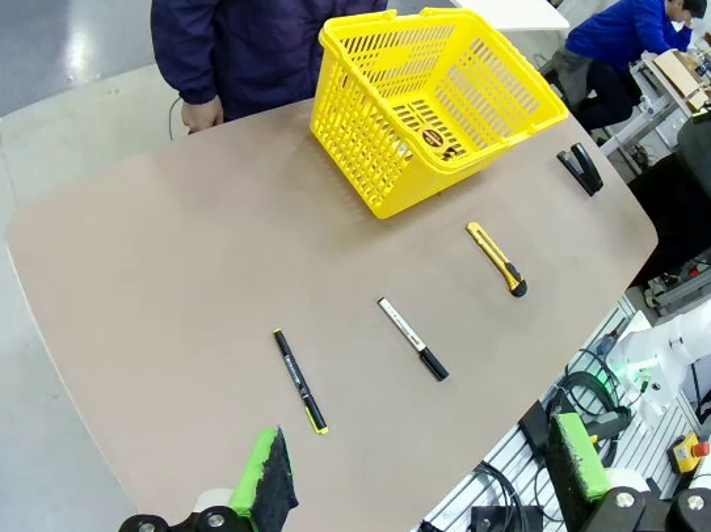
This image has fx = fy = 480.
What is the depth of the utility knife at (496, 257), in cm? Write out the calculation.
Actual size ≈ 14.4 cm
Edge pixels: (471, 223), (524, 295)
Apparent size = √((524 - 471)² + (295 - 223)²) = 89 px
Distance = focal length × actual size / apparent size = 480 × 14.4 / 89 = 77.7 cm
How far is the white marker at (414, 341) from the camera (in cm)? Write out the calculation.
Actual size ≈ 13.8 cm
Edge pixels: (380, 298), (445, 379)
Apparent size = √((445 - 380)² + (379 - 298)²) = 104 px
Distance = focal length × actual size / apparent size = 480 × 13.8 / 104 = 63.7 cm
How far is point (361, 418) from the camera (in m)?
0.560
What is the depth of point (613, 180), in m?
1.055
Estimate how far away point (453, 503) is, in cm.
70.9
